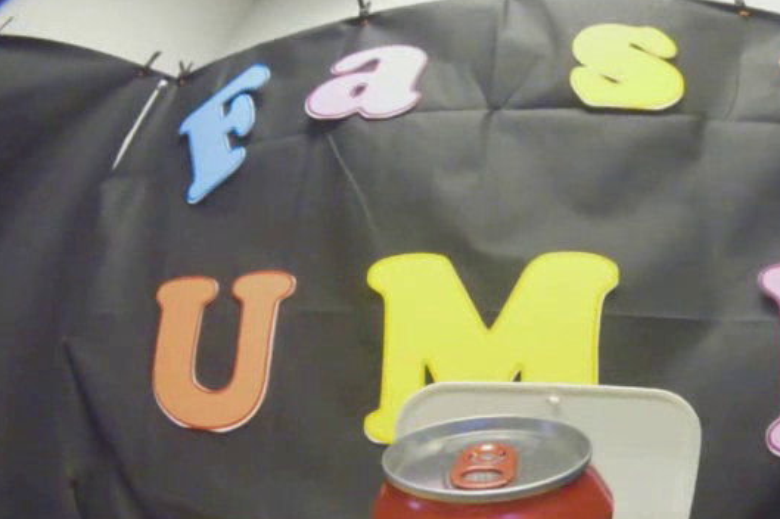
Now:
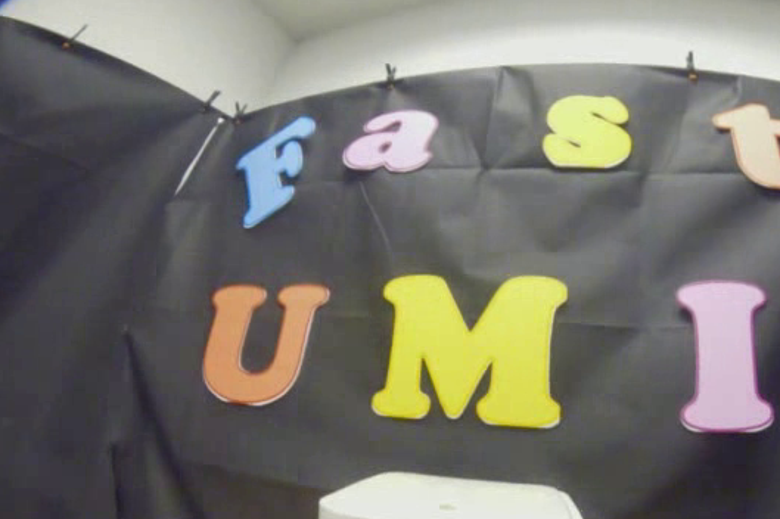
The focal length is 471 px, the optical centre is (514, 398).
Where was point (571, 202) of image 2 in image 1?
[611, 152]
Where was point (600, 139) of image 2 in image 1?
[644, 75]
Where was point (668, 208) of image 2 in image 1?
[736, 164]
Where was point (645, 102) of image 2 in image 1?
[693, 35]
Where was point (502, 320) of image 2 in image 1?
[531, 312]
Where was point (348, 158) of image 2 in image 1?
[312, 106]
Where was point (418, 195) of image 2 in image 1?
[405, 147]
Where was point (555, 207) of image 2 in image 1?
[590, 158]
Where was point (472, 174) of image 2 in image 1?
[477, 117]
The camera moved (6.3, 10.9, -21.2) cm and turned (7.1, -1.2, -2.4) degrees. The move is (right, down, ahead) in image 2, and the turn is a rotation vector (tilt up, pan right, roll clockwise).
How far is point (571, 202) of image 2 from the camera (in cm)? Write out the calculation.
In image 1: (611, 152)
Lens distortion: too large to triangulate
Depth ≈ 85.4 cm
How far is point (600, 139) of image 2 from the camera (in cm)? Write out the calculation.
In image 1: (644, 75)
Lens distortion: too large to triangulate
Depth ≈ 85.8 cm
